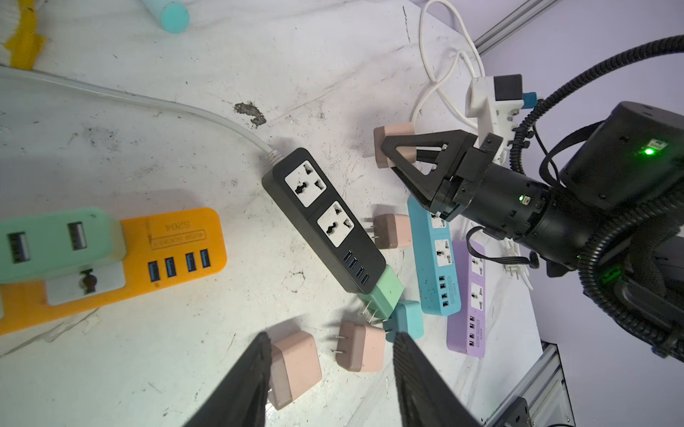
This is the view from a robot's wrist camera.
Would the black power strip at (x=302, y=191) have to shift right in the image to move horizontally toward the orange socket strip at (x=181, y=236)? No.
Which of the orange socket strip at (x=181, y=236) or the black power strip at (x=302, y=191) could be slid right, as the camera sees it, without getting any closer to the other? The black power strip.
